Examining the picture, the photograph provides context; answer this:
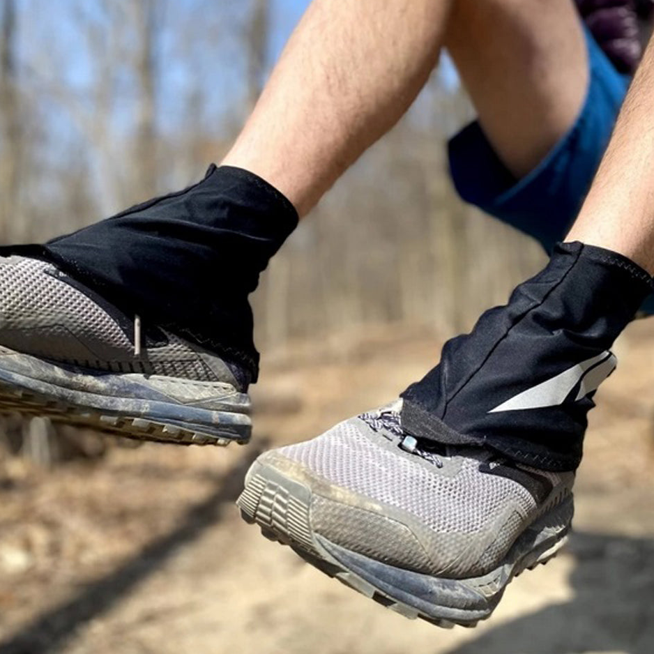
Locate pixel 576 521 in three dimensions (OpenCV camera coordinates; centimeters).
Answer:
(89, 70, 300)

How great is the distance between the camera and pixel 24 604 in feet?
8.48

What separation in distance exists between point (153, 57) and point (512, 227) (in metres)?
8.86

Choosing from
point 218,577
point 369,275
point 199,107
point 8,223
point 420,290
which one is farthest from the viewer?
point 369,275

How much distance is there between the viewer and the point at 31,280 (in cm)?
108

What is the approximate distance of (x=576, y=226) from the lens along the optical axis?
1.03m

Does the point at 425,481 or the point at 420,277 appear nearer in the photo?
the point at 425,481

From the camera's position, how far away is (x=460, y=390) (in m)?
1.02

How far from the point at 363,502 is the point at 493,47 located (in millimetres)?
923

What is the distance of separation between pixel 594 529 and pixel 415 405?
2059 mm

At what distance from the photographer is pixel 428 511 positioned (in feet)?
3.27

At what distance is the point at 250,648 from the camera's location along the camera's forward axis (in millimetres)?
2185

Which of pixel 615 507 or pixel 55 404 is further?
pixel 615 507

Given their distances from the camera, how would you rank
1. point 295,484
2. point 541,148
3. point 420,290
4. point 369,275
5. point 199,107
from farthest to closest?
point 369,275 > point 420,290 > point 199,107 > point 541,148 > point 295,484

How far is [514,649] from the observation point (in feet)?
6.77

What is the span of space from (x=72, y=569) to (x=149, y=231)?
2121 millimetres

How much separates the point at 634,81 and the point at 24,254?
0.83 m

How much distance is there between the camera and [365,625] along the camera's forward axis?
2.25 m

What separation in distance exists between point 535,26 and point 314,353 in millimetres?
14534

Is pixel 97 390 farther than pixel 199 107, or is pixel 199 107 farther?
pixel 199 107

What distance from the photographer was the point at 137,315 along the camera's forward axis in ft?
3.77

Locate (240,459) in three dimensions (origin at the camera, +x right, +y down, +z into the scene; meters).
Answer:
(-0.50, 0.76, 4.82)

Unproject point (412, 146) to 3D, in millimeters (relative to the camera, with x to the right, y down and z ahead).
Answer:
(1508, -3197, 14647)
